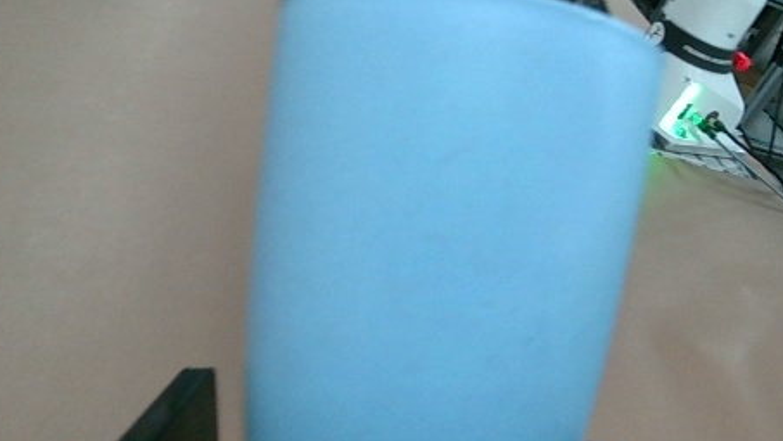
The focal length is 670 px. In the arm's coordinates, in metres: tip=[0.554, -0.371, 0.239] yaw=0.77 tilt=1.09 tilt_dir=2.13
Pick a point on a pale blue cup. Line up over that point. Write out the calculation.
Pale blue cup: pixel (445, 263)
Where the gripper would land: (407, 385)
Offset right in the picture ≈ -0.011 m, after correcting for the viewing angle (in raw pixels, the point is right of the landing spot)
Offset up in the picture ≈ -0.011 m, after correcting for the viewing angle (in raw pixels, the point is above the landing spot)
Picture right, in the arm's axes = (cos(yaw), sin(yaw)) = (cos(0.77), sin(0.77)) = (0.718, 0.696)
Picture up, in the arm's axes = (-sin(yaw), cos(yaw)) = (-0.696, 0.718)
Move = offset right · picture right + offset up · picture up = -0.011 · (0.718, 0.696) + (-0.011) · (-0.696, 0.718) = (0.000, -0.016) m
New position = tip + move = (0.554, -0.371) + (0.000, -0.016) = (0.554, -0.387) m
Length of the move = √(0.000² + (-0.016)²) = 0.016 m
Lined up to begin with (within 0.02 m)? 0.016 < 0.02, so yes
